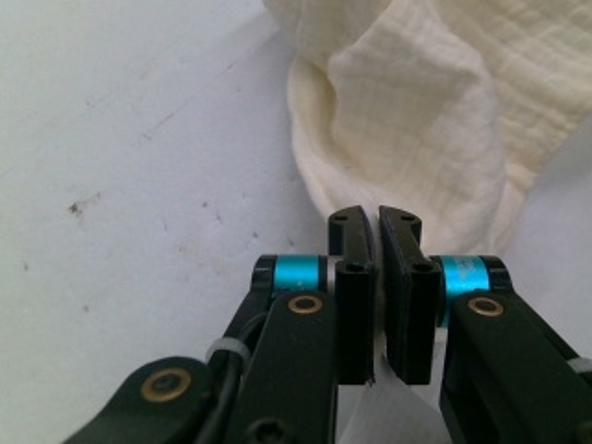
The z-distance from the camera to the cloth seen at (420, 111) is 127 millimeters.
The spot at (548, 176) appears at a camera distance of 153 millimeters.
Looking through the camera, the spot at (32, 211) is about 170 millimeters away.
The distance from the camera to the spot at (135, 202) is 166 millimeters.
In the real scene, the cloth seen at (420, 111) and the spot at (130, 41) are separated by 165 millimeters, point to point.
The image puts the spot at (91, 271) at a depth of 154 millimeters.
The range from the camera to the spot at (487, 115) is 116 millimeters.
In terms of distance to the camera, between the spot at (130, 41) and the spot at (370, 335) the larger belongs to the spot at (130, 41).
